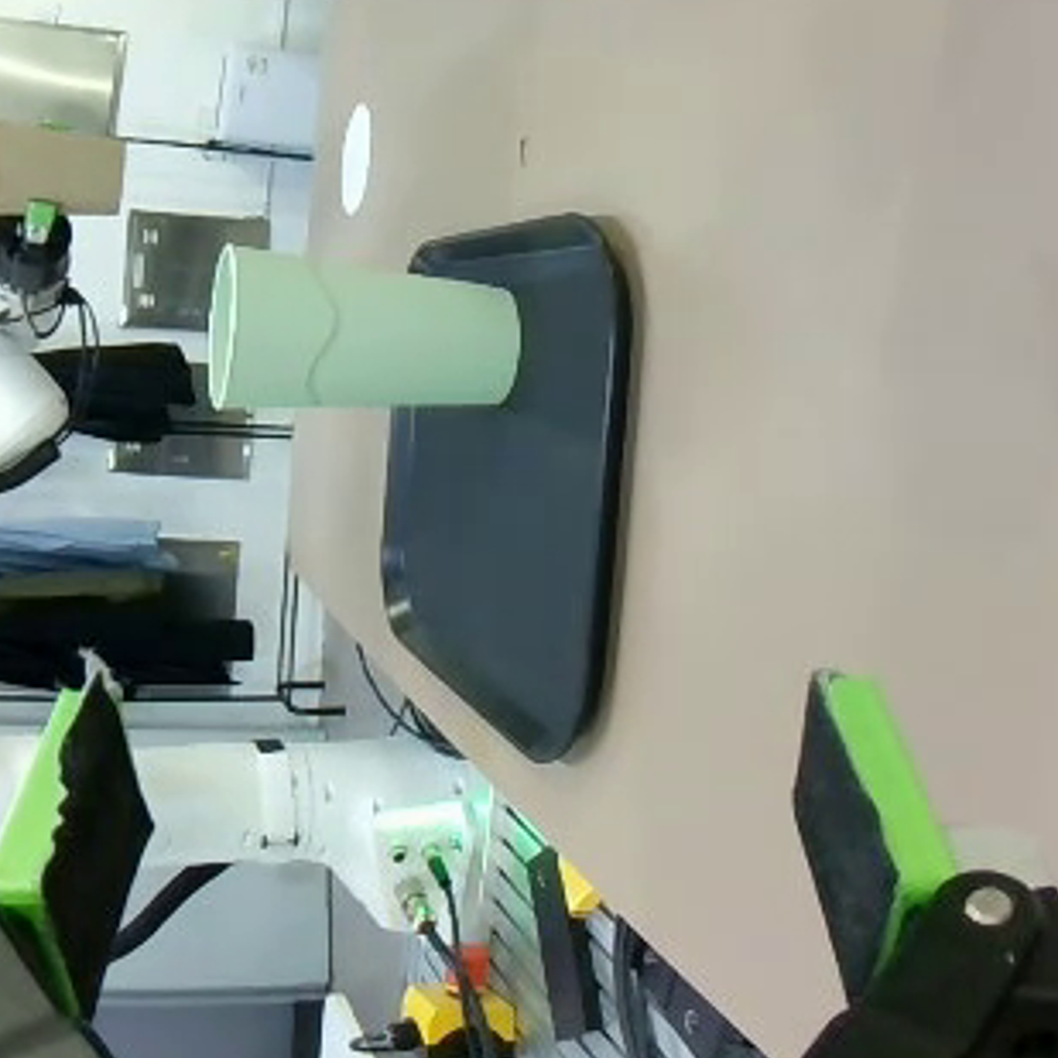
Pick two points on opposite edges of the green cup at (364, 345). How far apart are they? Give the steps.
Real size ≈ 7.0 cm
Edge pixels: (364, 272), (364, 405)
Size in the image = 405 − 272 = 133 px
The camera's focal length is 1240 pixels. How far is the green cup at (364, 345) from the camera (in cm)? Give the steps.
Distance from the camera = focal length × real size / size in the image = 1240 × 7.0 / 133 = 65.3 cm
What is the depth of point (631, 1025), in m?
0.76
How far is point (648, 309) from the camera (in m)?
0.53
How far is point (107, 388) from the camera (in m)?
4.05
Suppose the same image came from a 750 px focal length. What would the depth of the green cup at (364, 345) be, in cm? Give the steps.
Distance from the camera = focal length × real size / size in the image = 750 × 7.0 / 133 = 39.5 cm
